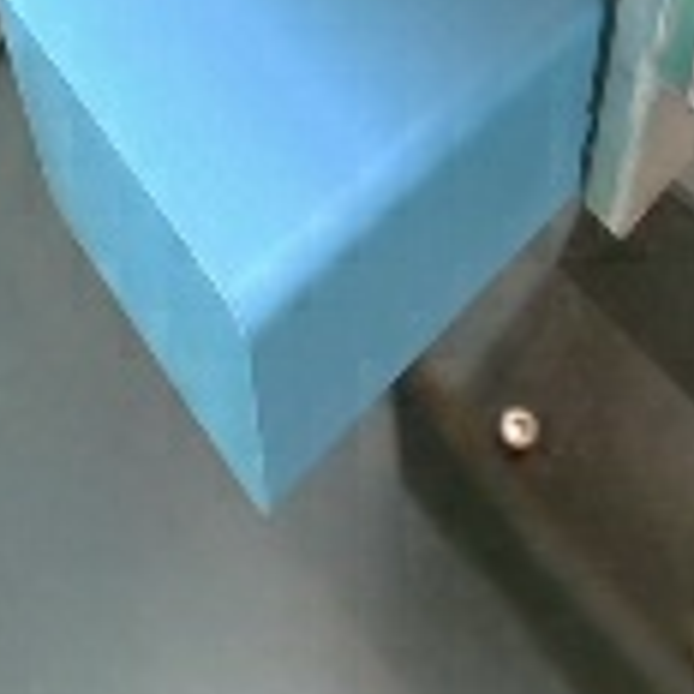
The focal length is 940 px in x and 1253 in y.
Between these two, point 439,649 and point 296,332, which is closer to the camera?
point 296,332

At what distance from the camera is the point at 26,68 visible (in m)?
0.123

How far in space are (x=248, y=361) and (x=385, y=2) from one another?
0.040m

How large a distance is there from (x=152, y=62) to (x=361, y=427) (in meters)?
0.206

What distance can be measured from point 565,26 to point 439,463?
154mm

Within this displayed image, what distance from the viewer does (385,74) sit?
0.364 feet

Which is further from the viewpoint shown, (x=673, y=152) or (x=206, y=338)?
(x=673, y=152)

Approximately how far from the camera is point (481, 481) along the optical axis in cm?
23.8

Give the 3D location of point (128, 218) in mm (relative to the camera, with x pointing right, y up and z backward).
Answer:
(-26, 12, -114)

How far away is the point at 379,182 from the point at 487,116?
0.017m

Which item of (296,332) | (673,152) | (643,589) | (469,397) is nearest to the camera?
(296,332)

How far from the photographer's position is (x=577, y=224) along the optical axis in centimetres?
31.0

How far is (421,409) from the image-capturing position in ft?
0.822

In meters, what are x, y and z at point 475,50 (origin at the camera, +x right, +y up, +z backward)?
(0.016, 0.027, -0.113)

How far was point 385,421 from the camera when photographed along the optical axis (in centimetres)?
31.0

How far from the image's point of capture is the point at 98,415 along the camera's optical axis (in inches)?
12.65

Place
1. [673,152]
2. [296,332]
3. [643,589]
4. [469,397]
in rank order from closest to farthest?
1. [296,332]
2. [673,152]
3. [643,589]
4. [469,397]

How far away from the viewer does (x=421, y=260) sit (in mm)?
115

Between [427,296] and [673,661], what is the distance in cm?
18.4

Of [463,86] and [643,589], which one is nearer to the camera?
[463,86]

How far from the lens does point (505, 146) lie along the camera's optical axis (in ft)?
0.384

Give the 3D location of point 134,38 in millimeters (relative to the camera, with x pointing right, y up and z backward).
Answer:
(-26, 28, -114)

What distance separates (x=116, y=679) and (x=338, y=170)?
0.216 metres
